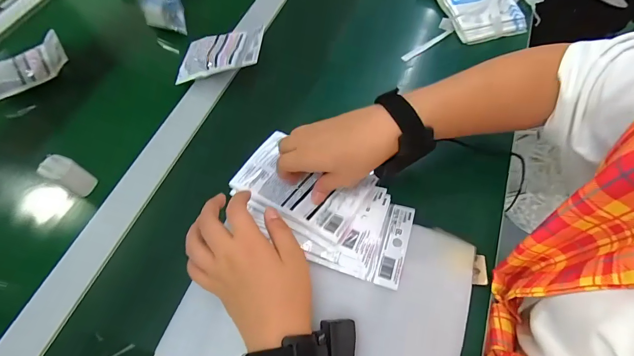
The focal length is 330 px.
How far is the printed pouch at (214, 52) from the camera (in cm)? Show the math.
Opposite edges: (175, 84), (263, 28)
Real size ~ 15.5 cm
Apparent size = sqrt((263 - 175)**2 + (84 - 28)**2) = 104 px
Depth = focal length * real size / apparent size = 330 * 15.5 / 104 = 49.2 cm
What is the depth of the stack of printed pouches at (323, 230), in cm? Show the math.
Opposite edges: (236, 172), (406, 251)
Real size ~ 21.4 cm
Apparent size = sqrt((406 - 236)**2 + (251 - 172)**2) = 187 px
Depth = focal length * real size / apparent size = 330 * 21.4 / 187 = 37.8 cm
